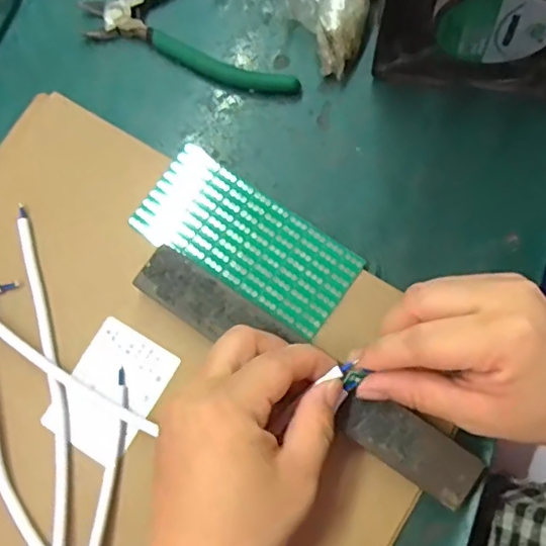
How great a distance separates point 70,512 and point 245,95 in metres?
0.261

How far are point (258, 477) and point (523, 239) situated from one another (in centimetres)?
20.8

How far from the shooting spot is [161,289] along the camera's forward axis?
12.39 inches

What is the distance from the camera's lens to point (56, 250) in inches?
13.31

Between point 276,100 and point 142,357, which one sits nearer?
point 142,357

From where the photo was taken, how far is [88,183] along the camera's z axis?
0.348 m

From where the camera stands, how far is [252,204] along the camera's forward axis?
335mm

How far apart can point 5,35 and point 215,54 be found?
0.471 feet

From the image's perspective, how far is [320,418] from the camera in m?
0.265

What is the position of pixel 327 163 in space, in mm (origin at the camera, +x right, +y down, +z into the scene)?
(33, -67, 352)

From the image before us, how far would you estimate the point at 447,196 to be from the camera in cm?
34.8

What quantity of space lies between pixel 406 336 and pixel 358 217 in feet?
0.333

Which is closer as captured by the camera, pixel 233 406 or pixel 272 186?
pixel 233 406

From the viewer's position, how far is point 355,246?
338 millimetres

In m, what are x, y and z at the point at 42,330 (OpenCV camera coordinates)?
(-0.130, 0.032, 0.324)

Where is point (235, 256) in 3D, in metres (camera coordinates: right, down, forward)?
(-0.022, -0.010, 0.330)

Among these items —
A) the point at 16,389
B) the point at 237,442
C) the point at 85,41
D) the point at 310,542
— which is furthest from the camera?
the point at 85,41

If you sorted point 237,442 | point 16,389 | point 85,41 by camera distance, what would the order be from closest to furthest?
1. point 237,442
2. point 16,389
3. point 85,41

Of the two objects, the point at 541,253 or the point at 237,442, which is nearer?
the point at 237,442

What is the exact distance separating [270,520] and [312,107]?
0.784 feet

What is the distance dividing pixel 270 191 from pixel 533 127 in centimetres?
16.3

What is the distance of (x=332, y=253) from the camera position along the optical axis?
1.079 ft

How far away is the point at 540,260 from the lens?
0.325m
